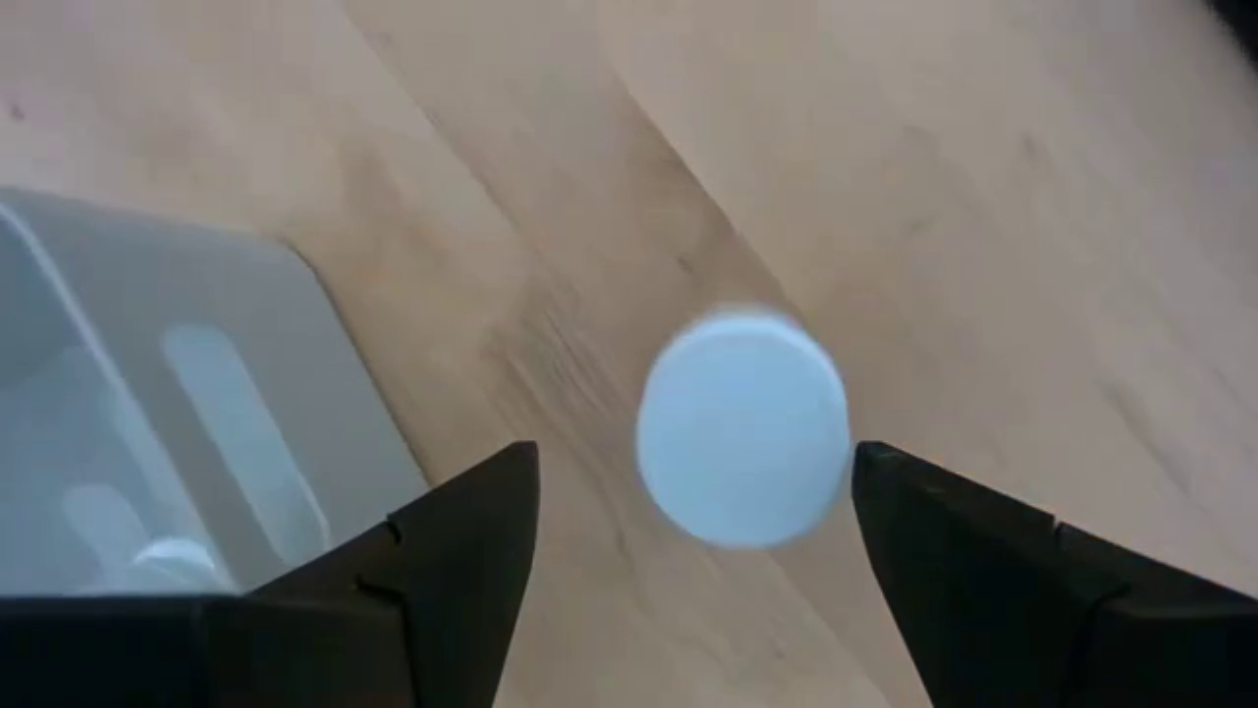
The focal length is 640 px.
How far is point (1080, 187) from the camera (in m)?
0.152
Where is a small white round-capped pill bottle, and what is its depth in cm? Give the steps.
Location: (743, 425)
Endpoints: (637, 426), (848, 426)
Apparent span = 848 - 637 = 211 px
True span ≈ 3.8 cm
Depth = focal length × true span / apparent span = 640 × 3.8 / 211 = 11.5 cm
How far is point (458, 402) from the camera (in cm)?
18.7
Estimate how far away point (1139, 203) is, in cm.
15.0
